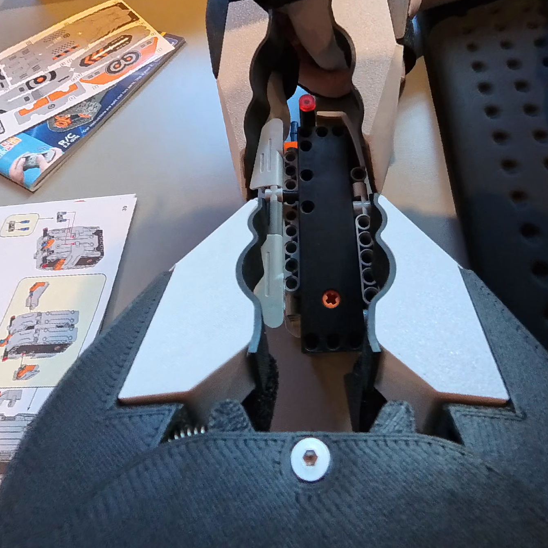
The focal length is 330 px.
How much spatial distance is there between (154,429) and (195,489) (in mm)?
15

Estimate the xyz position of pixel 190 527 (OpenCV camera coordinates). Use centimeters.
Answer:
(-1.0, 3.3, 5.1)

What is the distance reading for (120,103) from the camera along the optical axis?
0.285m

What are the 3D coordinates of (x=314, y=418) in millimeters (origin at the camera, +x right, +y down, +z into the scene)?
(22, 70, 173)

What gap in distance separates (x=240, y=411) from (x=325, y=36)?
0.645ft

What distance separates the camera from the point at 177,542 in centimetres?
5.0

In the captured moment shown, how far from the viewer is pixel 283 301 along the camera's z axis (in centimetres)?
13.4

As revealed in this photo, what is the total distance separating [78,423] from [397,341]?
6.2cm

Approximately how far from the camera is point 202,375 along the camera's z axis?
0.237 feet

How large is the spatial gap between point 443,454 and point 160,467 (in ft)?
0.141

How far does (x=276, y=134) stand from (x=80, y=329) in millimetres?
161

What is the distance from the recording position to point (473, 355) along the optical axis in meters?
0.067

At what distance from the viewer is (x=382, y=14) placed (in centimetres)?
12.6

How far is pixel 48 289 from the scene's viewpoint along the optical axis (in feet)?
0.768

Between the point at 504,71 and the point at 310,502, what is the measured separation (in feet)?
0.868

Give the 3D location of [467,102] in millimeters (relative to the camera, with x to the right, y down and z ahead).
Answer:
(128, -113, 188)

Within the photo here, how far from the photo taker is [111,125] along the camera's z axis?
0.914ft

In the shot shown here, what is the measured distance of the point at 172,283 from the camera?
3.73 inches
